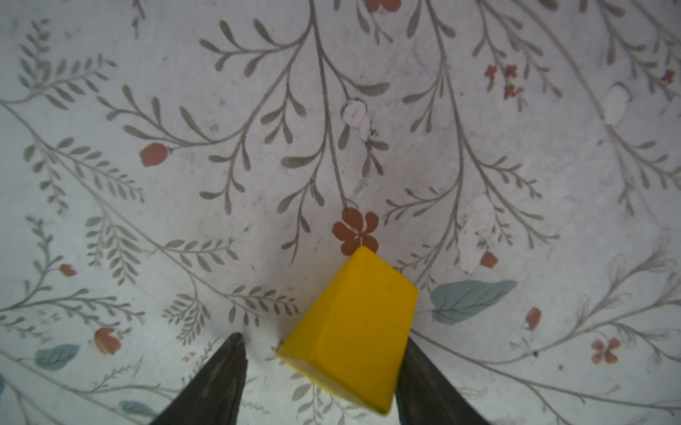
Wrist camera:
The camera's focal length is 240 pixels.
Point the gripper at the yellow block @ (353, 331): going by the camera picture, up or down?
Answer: Up.
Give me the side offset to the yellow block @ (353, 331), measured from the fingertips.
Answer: Right by 1.1 centimeters.
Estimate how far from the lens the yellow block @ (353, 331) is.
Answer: Approx. 7.6 centimeters.
